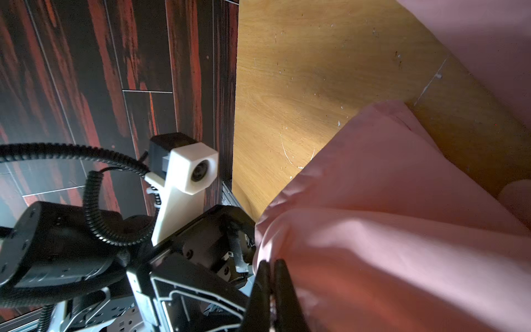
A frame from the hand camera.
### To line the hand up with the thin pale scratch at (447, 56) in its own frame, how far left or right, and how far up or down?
It's 6.4 in right and 3.7 in up.

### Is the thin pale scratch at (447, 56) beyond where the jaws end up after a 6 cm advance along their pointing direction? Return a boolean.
true

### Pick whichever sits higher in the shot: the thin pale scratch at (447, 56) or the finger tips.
In the shot, the thin pale scratch at (447, 56) appears higher than the finger tips.

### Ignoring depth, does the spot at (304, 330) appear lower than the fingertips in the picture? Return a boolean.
True.

